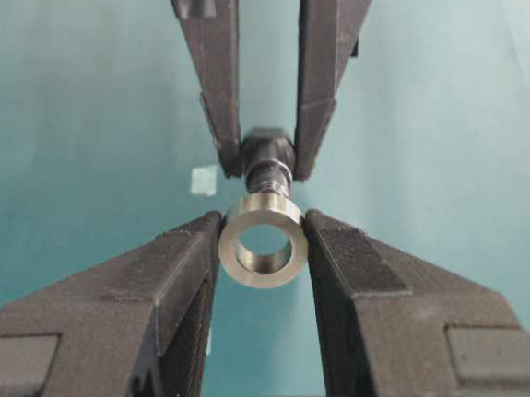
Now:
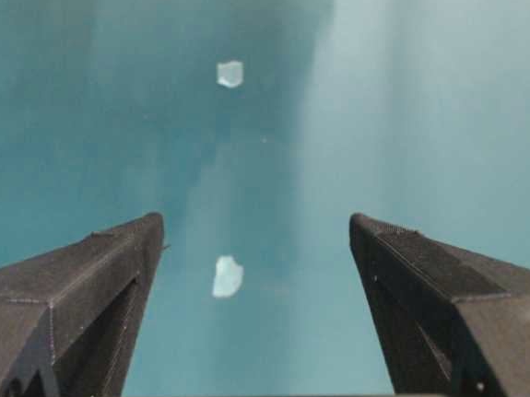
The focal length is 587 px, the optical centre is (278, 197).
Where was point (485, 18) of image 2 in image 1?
[487, 257]
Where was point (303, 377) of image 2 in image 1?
out of view
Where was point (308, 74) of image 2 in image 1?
[292, 331]
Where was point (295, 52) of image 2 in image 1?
[276, 304]
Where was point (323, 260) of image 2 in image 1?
out of view
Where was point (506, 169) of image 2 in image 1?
out of view
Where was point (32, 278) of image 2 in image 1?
on the gripper
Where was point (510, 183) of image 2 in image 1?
out of view
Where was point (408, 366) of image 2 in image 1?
on the gripper
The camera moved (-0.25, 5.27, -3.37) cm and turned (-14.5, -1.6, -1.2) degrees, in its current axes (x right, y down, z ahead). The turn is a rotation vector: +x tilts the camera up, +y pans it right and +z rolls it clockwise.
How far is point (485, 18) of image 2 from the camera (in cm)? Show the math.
Same point in image 1: (487, 257)
Lens distortion: small
Without the rotation = (487, 257) rotated by (14.5, 1.6, 1.2) degrees = (507, 112)
Disparity in y = 112 − 18 = 94 px
Pixels from centre = 112 − 197 = -85 px
Depth = (focal length × move down − pixels from centre × move ahead) ÷ disparity = (587 × 5.27 − (-85) × (-3.37)) ÷ 94 = (3093.49 − 286.45) ÷ 94 = 2807.04 ÷ 94 = 29.9 cm
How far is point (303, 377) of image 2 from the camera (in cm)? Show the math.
Same point in image 1: out of view, so can't triangulate
Depth by eye ≈ 24.7 cm
